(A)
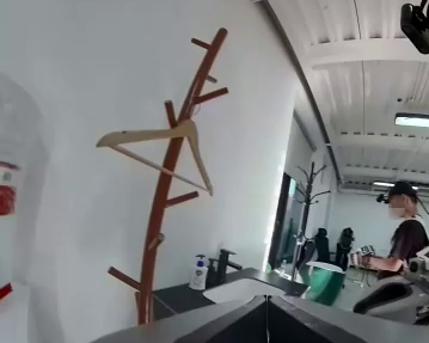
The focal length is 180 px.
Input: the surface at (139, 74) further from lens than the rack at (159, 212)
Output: yep
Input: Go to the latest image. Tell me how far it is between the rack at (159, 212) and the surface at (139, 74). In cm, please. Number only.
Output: 55.5
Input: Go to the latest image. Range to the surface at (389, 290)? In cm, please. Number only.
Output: 15.0
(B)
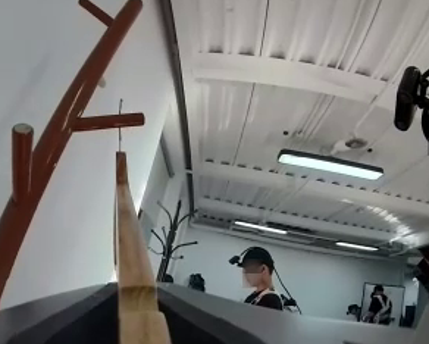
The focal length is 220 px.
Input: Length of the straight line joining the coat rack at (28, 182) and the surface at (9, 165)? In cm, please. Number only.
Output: 37.1
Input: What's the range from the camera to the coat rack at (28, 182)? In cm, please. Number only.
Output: 15.7
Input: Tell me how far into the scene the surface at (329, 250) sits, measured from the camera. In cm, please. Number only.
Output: 495.5
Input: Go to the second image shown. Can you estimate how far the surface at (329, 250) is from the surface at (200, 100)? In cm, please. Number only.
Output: 454.8
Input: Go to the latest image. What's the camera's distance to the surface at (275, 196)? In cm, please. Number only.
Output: 403.4
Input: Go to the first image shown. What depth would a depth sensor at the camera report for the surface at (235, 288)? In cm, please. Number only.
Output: 82.6
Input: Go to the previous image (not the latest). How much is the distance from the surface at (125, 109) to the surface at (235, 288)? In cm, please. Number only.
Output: 95.1
